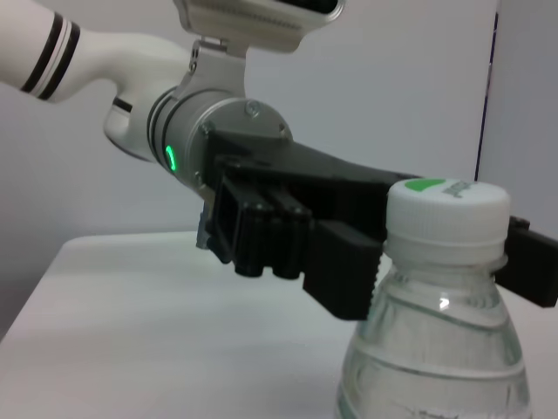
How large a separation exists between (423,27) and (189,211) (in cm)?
41.1

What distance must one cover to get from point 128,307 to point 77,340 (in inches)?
2.77

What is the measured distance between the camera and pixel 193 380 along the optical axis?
0.44 metres

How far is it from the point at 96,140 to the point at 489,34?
0.56 m

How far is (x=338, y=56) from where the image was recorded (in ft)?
2.36

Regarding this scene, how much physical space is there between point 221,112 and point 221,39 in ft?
0.17

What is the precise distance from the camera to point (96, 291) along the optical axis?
0.59 meters

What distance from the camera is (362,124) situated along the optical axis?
2.492ft

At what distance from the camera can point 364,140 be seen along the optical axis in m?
0.77

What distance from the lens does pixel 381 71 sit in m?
0.74

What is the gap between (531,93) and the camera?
2.196 ft

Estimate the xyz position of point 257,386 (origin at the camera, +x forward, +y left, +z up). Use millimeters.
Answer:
(438, 22, -145)

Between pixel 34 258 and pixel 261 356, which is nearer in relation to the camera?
pixel 261 356

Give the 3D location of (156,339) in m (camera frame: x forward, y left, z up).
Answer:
(0.502, 0.121, -0.122)

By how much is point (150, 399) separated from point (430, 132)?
55.3cm

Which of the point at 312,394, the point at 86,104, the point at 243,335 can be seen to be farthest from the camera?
the point at 86,104

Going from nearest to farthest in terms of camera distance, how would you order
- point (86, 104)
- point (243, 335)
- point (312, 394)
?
point (312, 394) < point (243, 335) < point (86, 104)

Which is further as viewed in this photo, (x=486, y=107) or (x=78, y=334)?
(x=486, y=107)

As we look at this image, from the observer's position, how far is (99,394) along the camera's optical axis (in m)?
0.42

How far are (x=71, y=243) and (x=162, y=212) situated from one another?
12.5cm

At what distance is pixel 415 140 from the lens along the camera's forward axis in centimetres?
78.4

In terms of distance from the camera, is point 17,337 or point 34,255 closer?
point 17,337

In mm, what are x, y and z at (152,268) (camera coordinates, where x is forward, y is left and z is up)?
(646, 162, -70)
